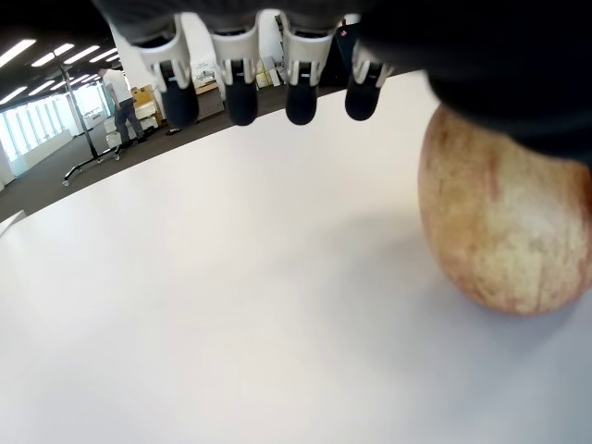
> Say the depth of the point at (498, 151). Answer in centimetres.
8.2 centimetres
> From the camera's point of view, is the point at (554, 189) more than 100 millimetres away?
no
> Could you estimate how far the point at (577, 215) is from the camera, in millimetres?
74 millimetres
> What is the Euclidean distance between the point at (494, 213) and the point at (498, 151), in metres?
0.015 metres
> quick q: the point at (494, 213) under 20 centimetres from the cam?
yes
